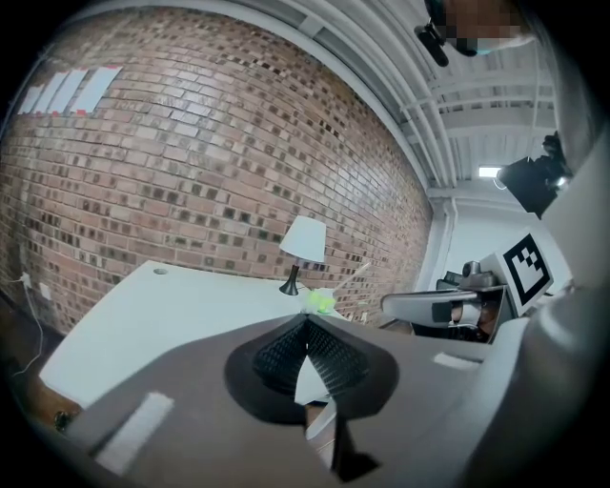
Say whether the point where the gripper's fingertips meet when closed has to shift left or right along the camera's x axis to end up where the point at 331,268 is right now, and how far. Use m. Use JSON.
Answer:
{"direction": "right", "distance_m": 0.186}

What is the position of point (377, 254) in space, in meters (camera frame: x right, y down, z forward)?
(0.732, 0.128, 1.331)

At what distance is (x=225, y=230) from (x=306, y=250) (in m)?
0.383

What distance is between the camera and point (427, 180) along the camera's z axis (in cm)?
198.9

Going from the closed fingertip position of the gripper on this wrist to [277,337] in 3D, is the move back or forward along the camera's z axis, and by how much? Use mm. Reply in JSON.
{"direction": "back", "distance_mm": 42}

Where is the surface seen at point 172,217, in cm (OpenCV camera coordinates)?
(-55.9, -10.3, 47.8)

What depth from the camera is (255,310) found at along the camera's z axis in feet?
1.440

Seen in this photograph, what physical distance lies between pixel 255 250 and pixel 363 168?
3.313 ft

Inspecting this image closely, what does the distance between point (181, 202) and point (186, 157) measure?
19.7 cm

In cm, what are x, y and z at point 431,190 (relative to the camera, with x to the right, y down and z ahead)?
(232.8, -95.4, 203.8)

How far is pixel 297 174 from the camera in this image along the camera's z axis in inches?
29.60

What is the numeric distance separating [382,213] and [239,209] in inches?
48.50

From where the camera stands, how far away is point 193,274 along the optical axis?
1.683 ft

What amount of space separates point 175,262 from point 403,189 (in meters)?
2.137

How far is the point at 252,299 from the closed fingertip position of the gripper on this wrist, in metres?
0.466

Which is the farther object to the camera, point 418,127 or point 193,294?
point 418,127

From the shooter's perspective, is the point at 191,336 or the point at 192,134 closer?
the point at 191,336

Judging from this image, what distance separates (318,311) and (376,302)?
1377 millimetres

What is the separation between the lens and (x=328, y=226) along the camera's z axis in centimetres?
92.7

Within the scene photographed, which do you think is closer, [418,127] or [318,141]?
[318,141]

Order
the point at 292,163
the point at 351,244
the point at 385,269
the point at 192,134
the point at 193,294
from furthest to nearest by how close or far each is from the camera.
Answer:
the point at 385,269, the point at 351,244, the point at 292,163, the point at 192,134, the point at 193,294

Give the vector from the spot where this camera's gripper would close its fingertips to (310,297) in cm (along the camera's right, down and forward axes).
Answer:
(1.9, 19.2, 49.7)

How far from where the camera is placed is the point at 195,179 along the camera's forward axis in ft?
1.651

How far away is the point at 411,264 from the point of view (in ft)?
6.589

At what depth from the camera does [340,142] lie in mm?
870

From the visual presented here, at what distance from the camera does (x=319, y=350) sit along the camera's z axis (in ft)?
0.276

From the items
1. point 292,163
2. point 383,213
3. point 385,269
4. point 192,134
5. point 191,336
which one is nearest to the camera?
point 191,336
